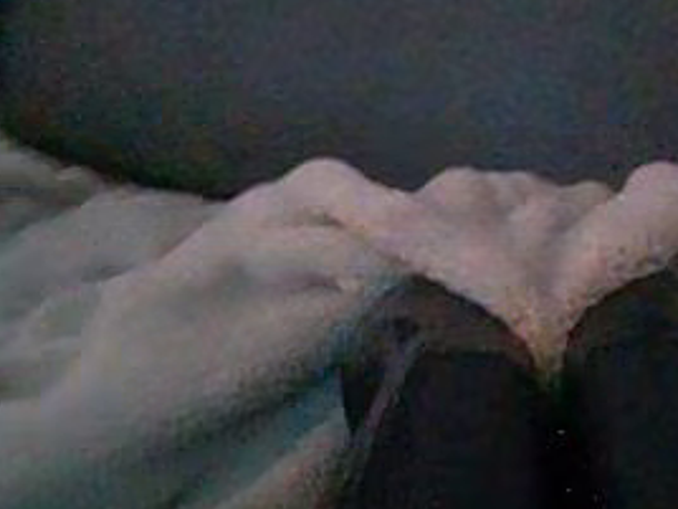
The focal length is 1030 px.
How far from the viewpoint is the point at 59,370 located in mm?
113

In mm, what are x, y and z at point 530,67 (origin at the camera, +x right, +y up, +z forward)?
(111, 108, 581)

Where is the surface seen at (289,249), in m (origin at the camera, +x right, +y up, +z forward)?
(-0.005, 0.001, 0.115)

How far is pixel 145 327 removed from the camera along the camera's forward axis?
0.365 feet

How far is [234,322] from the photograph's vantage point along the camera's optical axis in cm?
11.1

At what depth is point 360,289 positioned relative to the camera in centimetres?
11.0

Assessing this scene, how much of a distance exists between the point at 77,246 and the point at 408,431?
89 mm

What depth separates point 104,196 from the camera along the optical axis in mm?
164

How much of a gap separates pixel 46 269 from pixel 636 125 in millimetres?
482

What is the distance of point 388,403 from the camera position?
74 mm

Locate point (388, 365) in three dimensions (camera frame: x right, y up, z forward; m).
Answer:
(0.004, -0.009, 0.082)

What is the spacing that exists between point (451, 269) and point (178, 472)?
0.034m

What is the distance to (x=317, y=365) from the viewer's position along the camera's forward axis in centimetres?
10.8

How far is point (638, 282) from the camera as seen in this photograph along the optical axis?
3.68 inches

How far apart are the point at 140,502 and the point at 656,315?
52mm

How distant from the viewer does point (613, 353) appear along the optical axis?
0.253ft
